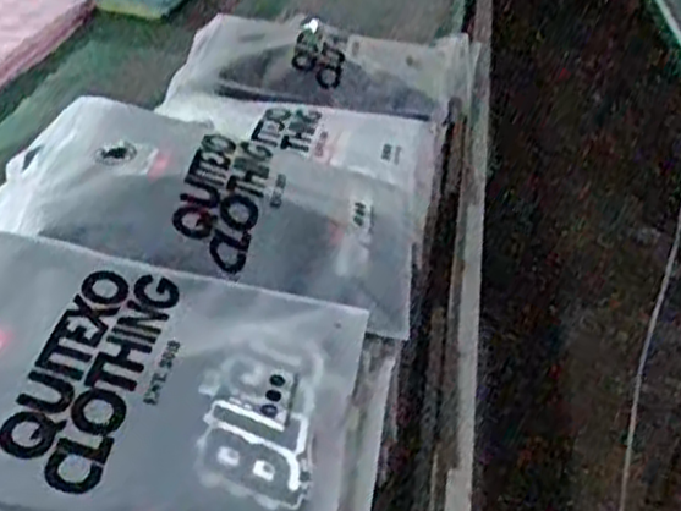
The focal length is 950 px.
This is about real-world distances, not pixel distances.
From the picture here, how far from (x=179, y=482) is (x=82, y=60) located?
111.6cm

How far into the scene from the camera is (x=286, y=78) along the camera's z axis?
3.791ft

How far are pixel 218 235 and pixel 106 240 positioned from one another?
0.086m

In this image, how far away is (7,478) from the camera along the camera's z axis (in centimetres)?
53.3

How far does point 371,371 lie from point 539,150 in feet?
1.265

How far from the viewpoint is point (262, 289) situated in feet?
2.294

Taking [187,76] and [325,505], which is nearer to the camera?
[325,505]

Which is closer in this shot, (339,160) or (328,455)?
(328,455)

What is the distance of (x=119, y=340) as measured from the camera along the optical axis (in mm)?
618

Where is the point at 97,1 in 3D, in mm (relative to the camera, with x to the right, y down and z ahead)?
(-461, -480, 1790)

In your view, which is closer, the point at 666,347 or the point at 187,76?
the point at 666,347

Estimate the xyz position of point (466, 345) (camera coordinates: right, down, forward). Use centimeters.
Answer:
(12.9, 9.2, 97.2)

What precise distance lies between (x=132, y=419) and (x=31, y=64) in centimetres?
108.2

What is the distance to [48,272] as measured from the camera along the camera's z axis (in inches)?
25.89

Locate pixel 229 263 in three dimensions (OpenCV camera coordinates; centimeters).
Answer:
(-8.6, 0.6, 73.2)

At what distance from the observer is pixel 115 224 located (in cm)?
73.6

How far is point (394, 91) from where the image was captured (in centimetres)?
112.2

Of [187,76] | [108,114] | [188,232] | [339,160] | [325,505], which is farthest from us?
[187,76]

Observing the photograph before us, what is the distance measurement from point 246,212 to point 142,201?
83mm

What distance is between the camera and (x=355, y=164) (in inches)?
38.32

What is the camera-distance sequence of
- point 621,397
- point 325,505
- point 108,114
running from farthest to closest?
point 621,397, point 108,114, point 325,505

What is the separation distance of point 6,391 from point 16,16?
1.222 meters

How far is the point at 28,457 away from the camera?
0.544 meters
